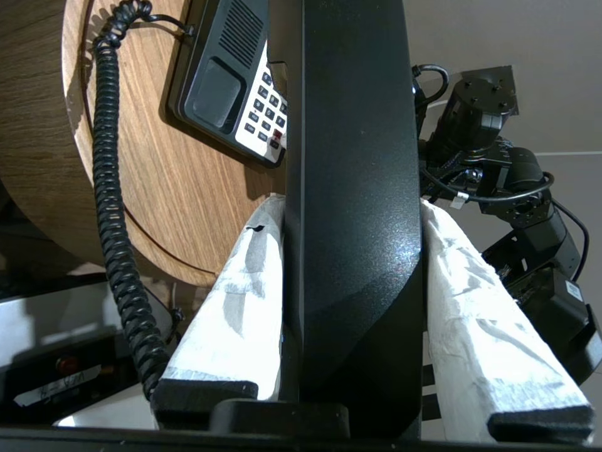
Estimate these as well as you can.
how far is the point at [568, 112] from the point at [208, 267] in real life approx. 30.3 inches
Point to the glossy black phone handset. [349, 188]
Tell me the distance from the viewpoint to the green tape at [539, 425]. not in view
